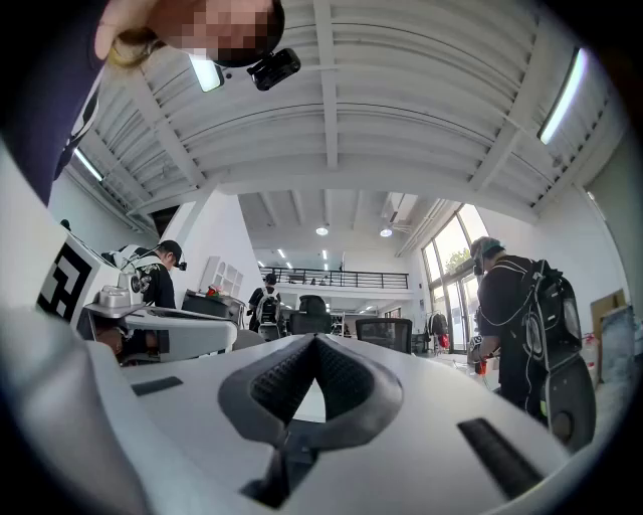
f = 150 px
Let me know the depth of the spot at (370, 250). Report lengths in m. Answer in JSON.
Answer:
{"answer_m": 6.73}
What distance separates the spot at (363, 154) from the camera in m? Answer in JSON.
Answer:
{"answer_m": 1.45}
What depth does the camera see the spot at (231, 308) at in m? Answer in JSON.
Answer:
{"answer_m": 1.39}
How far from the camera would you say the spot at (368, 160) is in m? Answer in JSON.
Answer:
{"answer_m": 1.44}
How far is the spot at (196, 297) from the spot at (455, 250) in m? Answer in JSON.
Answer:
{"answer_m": 6.26}
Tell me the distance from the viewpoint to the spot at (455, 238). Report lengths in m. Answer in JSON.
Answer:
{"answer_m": 3.88}
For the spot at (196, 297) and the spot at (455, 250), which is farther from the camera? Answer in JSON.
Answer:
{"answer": "spot at (455, 250)"}
